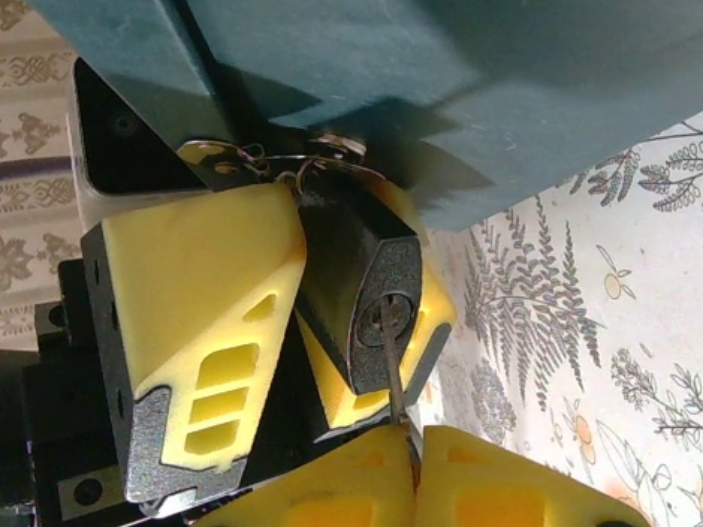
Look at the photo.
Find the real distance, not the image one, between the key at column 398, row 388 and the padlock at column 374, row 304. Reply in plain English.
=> Between the key at column 398, row 388 and the padlock at column 374, row 304, the distance is 1.6 centimeters.
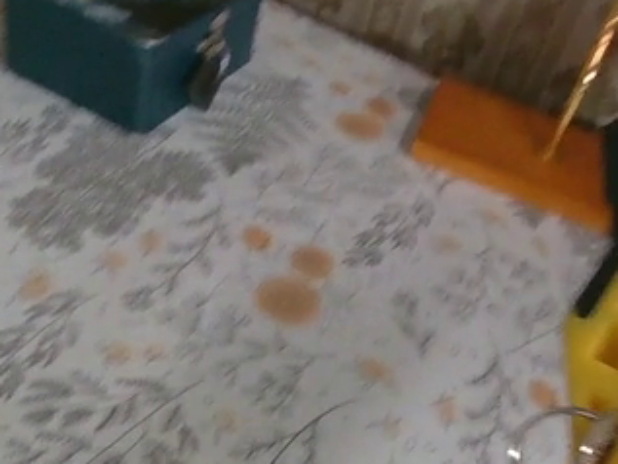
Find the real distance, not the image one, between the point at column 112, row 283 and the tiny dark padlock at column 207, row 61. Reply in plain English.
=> Between the point at column 112, row 283 and the tiny dark padlock at column 207, row 61, the distance is 21.0 centimeters.
